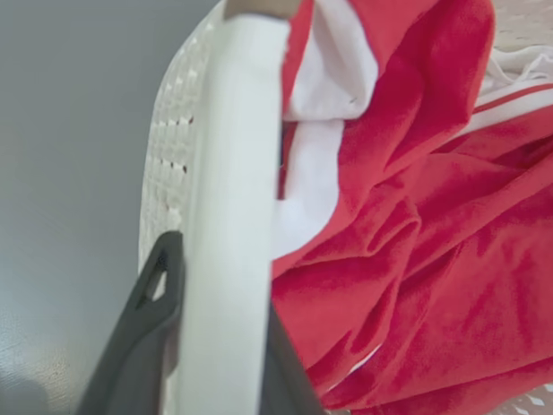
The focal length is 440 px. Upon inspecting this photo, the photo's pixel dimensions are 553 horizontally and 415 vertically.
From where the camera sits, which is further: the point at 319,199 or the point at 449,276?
the point at 449,276

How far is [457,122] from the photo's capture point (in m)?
0.148

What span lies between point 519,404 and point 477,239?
99 millimetres

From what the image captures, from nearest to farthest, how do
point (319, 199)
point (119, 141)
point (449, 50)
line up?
1. point (319, 199)
2. point (449, 50)
3. point (119, 141)

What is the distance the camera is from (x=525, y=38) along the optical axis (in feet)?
0.668

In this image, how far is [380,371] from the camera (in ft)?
0.613

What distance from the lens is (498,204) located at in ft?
0.674

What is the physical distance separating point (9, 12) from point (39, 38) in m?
0.016

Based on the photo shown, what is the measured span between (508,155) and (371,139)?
0.395ft

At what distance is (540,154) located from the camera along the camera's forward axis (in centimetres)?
22.4

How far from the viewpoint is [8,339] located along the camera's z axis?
17.2 cm

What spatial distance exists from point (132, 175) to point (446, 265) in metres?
0.141

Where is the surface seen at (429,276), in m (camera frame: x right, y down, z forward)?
(0.063, 0.029, 0.199)

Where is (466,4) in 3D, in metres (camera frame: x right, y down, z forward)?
(0.058, -0.063, 0.150)

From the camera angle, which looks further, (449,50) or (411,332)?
(411,332)

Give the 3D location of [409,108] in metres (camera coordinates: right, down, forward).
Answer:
(0.040, -0.030, 0.145)

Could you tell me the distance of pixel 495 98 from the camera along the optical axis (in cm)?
21.6

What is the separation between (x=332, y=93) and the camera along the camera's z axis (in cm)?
11.8

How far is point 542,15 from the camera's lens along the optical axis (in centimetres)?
18.6

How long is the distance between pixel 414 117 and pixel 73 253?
144 mm

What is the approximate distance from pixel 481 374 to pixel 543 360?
33 mm

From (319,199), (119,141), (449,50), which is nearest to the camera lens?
(319,199)
